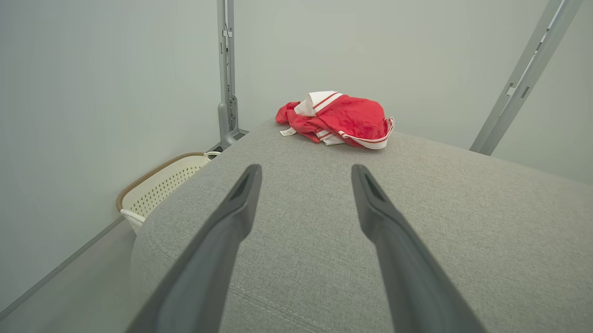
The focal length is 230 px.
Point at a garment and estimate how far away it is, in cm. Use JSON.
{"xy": [336, 118], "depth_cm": 43.6}
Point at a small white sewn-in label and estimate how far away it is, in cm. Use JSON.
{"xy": [291, 131], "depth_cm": 48.6}
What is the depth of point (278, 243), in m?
0.263
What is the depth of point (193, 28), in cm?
64.7
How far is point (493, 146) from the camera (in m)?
0.761
